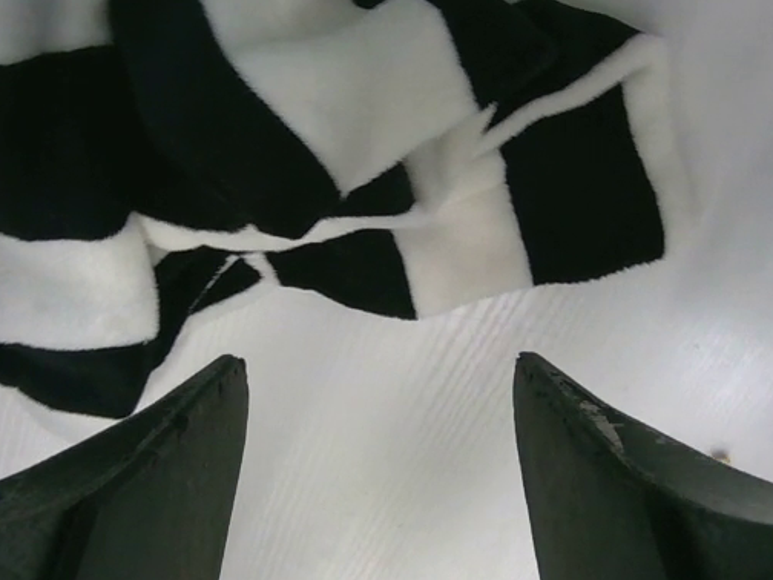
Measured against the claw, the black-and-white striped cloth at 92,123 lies left.
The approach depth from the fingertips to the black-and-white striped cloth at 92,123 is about 8 centimetres.
